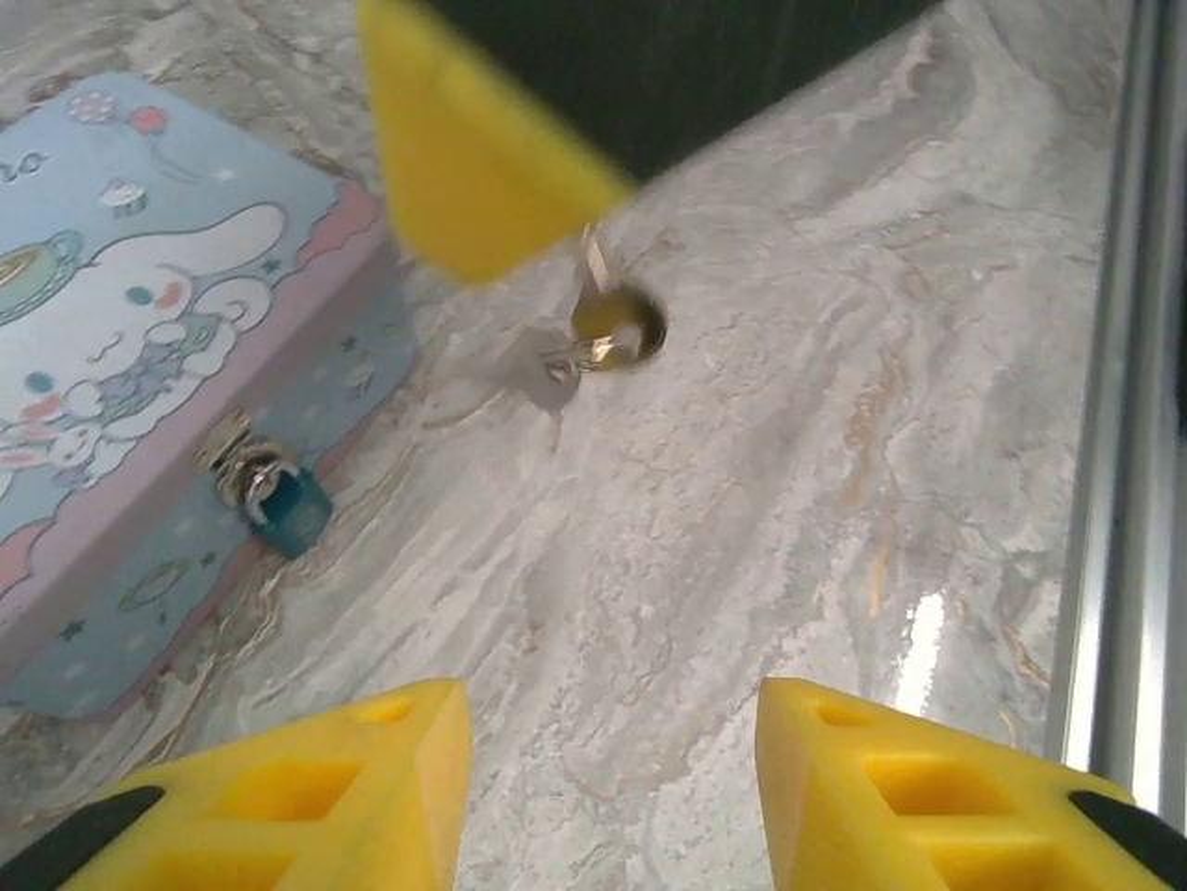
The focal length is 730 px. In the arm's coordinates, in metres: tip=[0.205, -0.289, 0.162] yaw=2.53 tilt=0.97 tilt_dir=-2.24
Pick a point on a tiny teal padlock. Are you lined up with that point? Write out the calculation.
Tiny teal padlock: pixel (290, 503)
Where the gripper would land if it went straight down: (565, 793)
Error right in the picture ≈ -0.091 m
Error up in the picture ≈ 0.081 m
Picture right, in the arm's axes = (cos(yaw), sin(yaw)) = (cos(2.53), sin(2.53)) = (-0.819, 0.574)
Picture up, in the arm's axes = (-sin(yaw), cos(yaw)) = (-0.574, -0.819)
Move = error right × picture right + error up × picture up = -0.091 × (-0.819, 0.574) + 0.081 × (-0.574, -0.819) = (0.028, -0.119) m
Goal = tip + move = (0.205, -0.289) + (0.028, -0.119) = (0.233, -0.408) m
Length of the move = √(0.028² + (-0.119)²) = 0.122 m
Lined up (within 0.02 m)? 0.122 ≥ 0.02, so no
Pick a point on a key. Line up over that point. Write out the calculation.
Key: pixel (551, 370)
Where the gripper would land if it went straight down: (565, 793)
Error right in the picture ≈ -0.009 m
Error up in the picture ≈ 0.152 m
Picture right, in the arm's axes = (cos(yaw), sin(yaw)) = (cos(2.53), sin(2.53)) = (-0.819, 0.574)
Picture up, in the arm's axes = (-sin(yaw), cos(yaw)) = (-0.574, -0.819)
Move = error right × picture right + error up × picture up = -0.009 × (-0.819, 0.574) + 0.152 × (-0.574, -0.819) = (-0.080, -0.130) m
Goal = tip + move = (0.205, -0.289) + (-0.080, -0.130) = (0.125, -0.419) m
Length of the move = √((-0.080)² + (-0.130)²) = 0.153 m
Already lined up (within 0.02 m)? 0.153 ≥ 0.02, so no
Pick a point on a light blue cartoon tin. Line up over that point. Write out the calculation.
Light blue cartoon tin: pixel (132, 353)
Where the gripper would land if it went straight down: (565, 793)
Error right in the picture ≈ -0.125 m
Error up in the picture ≈ 0.103 m
Picture right, in the arm's axes = (cos(yaw), sin(yaw)) = (cos(2.53), sin(2.53)) = (-0.819, 0.574)
Picture up, in the arm's axes = (-sin(yaw), cos(yaw)) = (-0.574, -0.819)
Move = error right × picture right + error up × picture up = -0.125 × (-0.819, 0.574) + 0.103 × (-0.574, -0.819) = (0.043, -0.156) m
Goal = tip + move = (0.205, -0.289) + (0.043, -0.156) = (0.248, -0.445) m
Length of the move = √(0.043² + (-0.156)²) = 0.162 m
Already lined up (within 0.02 m)? 0.162 ≥ 0.02, so no
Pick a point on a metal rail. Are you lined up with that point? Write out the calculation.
Metal rail: pixel (1113, 370)
Where the gripper would land if it went straight down: (565, 793)
Error right in the picture ≈ 0.228 m
Error up in the picture ≈ 0.162 m
Picture right, in the arm's axes = (cos(yaw), sin(yaw)) = (cos(2.53), sin(2.53)) = (-0.819, 0.574)
Picture up, in the arm's axes = (-sin(yaw), cos(yaw)) = (-0.574, -0.819)
Move = error right × picture right + error up × picture up = 0.228 × (-0.819, 0.574) + 0.162 × (-0.574, -0.819) = (-0.280, -0.002) m
Goal = tip + move = (0.205, -0.289) + (-0.280, -0.002) = (-0.075, -0.291) m
Length of the move = √((-0.280)² + (-0.002)²) = 0.280 m
Lined up (within 0.02 m)? 0.280 ≥ 0.02, so no
